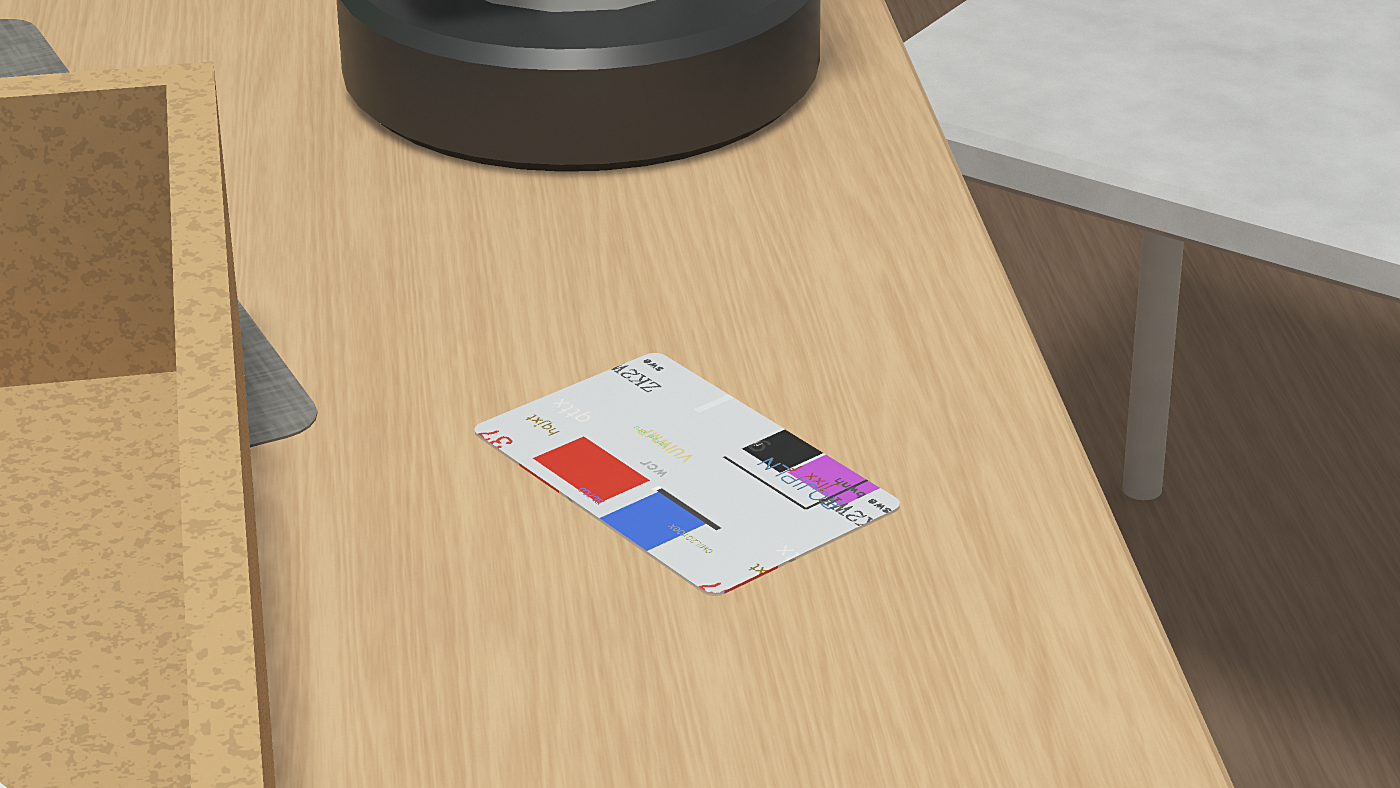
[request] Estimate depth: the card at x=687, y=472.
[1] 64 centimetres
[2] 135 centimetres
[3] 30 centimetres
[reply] 1
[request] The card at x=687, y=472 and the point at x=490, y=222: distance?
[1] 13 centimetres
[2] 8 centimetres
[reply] 1
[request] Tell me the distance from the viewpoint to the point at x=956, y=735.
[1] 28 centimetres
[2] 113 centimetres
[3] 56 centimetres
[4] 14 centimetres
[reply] 3
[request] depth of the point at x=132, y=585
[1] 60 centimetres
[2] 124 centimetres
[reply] 1
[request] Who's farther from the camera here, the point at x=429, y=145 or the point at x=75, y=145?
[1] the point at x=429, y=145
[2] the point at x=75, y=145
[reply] 1
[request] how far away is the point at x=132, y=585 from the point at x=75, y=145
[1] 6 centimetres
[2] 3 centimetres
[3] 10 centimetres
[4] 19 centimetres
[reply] 3
